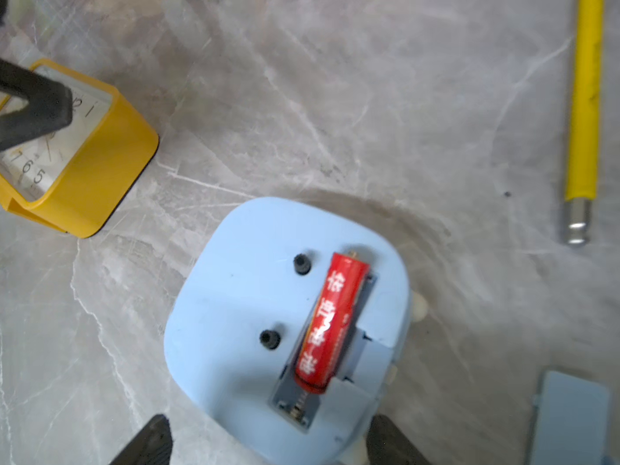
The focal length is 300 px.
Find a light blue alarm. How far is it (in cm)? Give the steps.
Position in the image: (249, 320)
Endpoints: (182, 287), (388, 375)
Size in pixels = sqrt((388 - 182)^2 + (375 - 287)^2) = 224 px
Real size: about 8.9 cm
Distance from the camera = focal length * real size / size in pixels = 300 * 8.9 / 224 = 11.9 cm
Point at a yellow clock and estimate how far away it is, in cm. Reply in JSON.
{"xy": [85, 182], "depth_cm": 20.0}
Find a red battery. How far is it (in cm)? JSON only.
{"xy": [330, 324], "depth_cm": 10.2}
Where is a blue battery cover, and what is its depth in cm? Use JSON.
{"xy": [567, 451], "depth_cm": 10.4}
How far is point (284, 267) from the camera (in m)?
0.121
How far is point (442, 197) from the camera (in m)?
0.148
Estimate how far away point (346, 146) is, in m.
0.177
